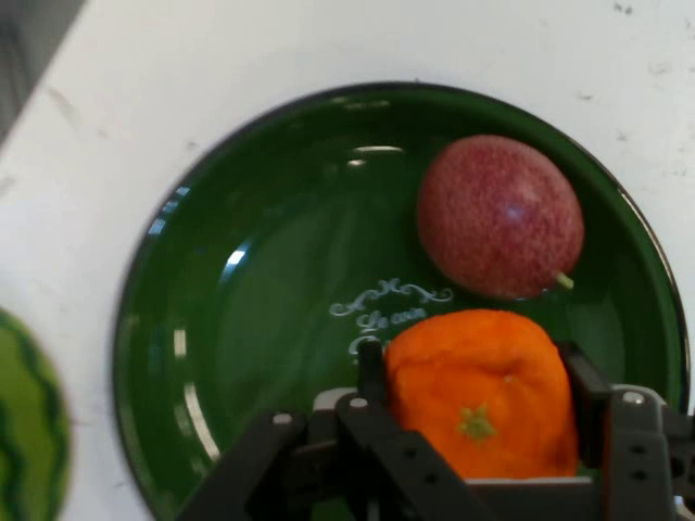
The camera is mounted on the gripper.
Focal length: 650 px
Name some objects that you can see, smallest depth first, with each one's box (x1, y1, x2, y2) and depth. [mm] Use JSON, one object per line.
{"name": "green striped watermelon", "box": [0, 309, 70, 521], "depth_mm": 275}
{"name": "green plate", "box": [114, 84, 688, 519], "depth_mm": 298}

